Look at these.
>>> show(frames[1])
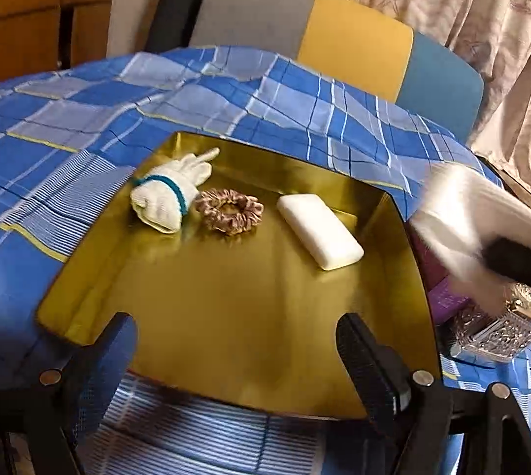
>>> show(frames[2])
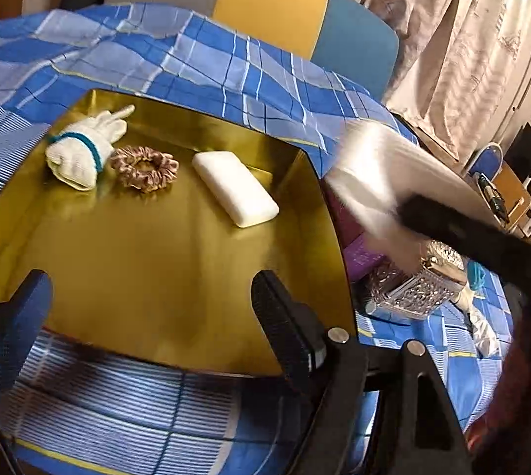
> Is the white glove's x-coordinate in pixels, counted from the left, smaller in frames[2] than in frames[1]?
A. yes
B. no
A
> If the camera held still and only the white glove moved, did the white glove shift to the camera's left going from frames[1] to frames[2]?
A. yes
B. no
A
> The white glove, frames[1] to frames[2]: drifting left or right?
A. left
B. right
A
